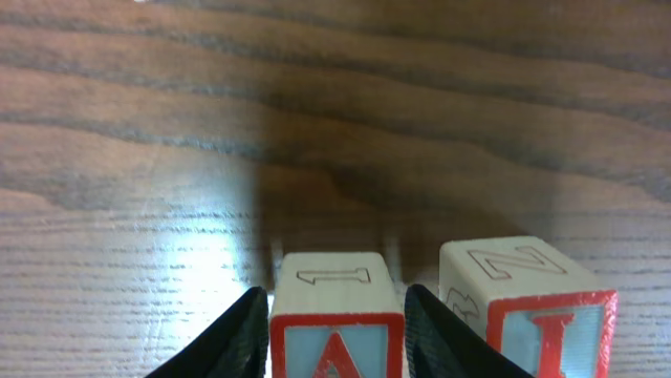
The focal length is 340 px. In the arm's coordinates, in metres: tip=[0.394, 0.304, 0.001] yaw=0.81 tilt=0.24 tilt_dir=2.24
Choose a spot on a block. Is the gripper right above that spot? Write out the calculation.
Block: pixel (527, 298)
Going straight down, the gripper lands at: (331, 312)
Error right in the picture ≈ 0.041 m
Error up in the picture ≈ 0.015 m
Picture right, in the arm's axes = (cos(yaw), sin(yaw)) = (cos(0.81), sin(0.81)) = (0.689, 0.724)
Picture up, in the arm's axes = (-sin(yaw), cos(yaw)) = (-0.724, 0.689)
Move = error right × picture right + error up × picture up = 0.041 × (0.689, 0.724) + 0.015 × (-0.724, 0.689) = (0.017, 0.040) m
Target = tip + move = (0.394, 0.304) + (0.017, 0.040) = (0.411, 0.344) m
Distance to move = √(0.017² + 0.040²) = 0.043 m
Lined up (within 0.02 m)? 0.043 ≥ 0.02, so no
